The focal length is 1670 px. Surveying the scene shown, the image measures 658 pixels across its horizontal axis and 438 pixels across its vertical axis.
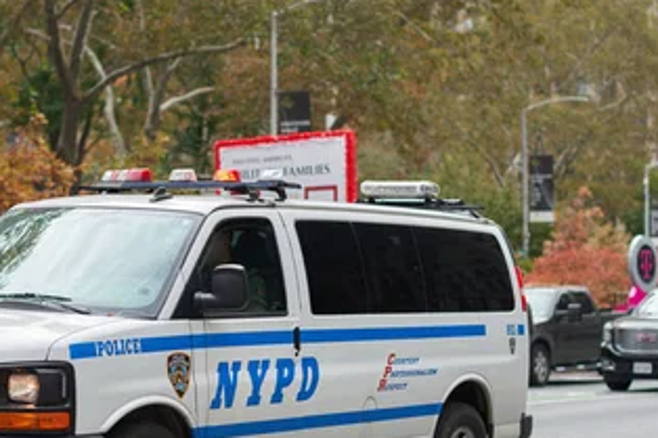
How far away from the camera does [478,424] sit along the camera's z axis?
12.0 meters

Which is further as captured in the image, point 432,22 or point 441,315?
point 432,22

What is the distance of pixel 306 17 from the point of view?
39.1m

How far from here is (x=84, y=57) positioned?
48667 mm

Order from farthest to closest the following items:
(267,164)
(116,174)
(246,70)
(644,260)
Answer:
(246,70)
(644,260)
(267,164)
(116,174)

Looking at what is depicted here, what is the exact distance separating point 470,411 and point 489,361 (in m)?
0.42

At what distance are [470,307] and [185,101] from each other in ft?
122

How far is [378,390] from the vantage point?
35.6 ft

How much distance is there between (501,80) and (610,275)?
29.7 ft

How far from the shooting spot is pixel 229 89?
4700cm

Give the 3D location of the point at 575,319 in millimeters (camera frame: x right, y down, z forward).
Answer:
(4764, 1954, 32591)

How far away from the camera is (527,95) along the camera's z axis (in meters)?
78.6

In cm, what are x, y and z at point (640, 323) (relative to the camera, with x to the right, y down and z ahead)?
(529, 179, 2870)

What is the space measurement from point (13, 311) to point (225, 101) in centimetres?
3964

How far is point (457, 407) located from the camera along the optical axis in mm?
11850

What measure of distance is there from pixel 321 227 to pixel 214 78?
40140 mm

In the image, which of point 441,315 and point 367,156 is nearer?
point 441,315

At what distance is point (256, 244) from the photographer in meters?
10.0

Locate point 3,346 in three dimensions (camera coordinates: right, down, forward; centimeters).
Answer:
(-169, 66, 855)

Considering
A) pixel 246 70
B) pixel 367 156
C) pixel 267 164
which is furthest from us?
pixel 367 156

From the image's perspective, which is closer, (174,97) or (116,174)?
(116,174)

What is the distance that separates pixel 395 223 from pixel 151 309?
103 inches

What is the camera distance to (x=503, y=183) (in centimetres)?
7349
